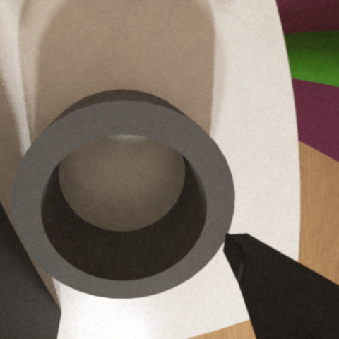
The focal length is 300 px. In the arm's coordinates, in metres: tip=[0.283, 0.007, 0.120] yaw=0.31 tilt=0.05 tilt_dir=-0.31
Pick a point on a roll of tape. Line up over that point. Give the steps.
Roll of tape: at (130, 251)
Spot straight below the gripper: (107, 174)
Gap right in the image ≈ 0.014 m
Gap up in the image ≈ -0.039 m
Image right, in the arm's axes = (cos(yaw), sin(yaw)) = (cos(0.31), sin(0.31)) = (0.952, 0.305)
Image up, in the arm's axes = (-sin(yaw), cos(yaw)) = (-0.305, 0.952)
Move = gap right * image right + gap up * image up = 0.014 * (0.952, 0.305) + (-0.039) * (-0.305, 0.952) = (0.025, -0.033) m
Goal = tip + move = (0.283, 0.007) + (0.025, -0.033) = (0.308, -0.026) m
Length of the move = sqrt(0.025^2 + (-0.033)^2) = 0.041 m
Lined up before moving (within 0.02 m)? 0.041 >= 0.02, so no
